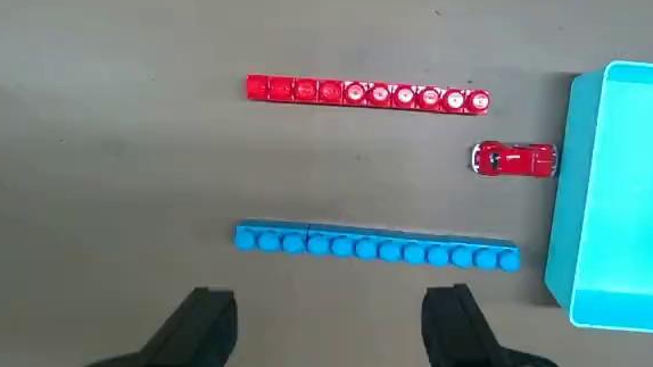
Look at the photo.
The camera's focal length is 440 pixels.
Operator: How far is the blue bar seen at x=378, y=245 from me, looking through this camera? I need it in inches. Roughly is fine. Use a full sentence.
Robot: Measured from the camera, the blue bar seen at x=378, y=245 is 22 inches away.
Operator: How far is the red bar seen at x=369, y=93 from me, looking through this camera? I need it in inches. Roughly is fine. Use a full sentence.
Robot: Measured from the camera, the red bar seen at x=369, y=93 is 22 inches away.
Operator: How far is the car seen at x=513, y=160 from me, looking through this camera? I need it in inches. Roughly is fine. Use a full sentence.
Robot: Measured from the camera, the car seen at x=513, y=160 is 23 inches away.
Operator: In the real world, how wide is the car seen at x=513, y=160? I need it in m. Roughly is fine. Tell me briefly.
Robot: In reality, the car seen at x=513, y=160 is 0.04 meters wide.
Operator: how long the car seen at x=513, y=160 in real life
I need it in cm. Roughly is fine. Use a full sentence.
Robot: The estimate for the length of the car seen at x=513, y=160 is 11 centimeters.
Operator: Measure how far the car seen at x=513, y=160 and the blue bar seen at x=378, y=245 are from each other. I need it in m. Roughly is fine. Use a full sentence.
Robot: A string stretched from the car seen at x=513, y=160 to the blue bar seen at x=378, y=245 would measure 0.21 meters.
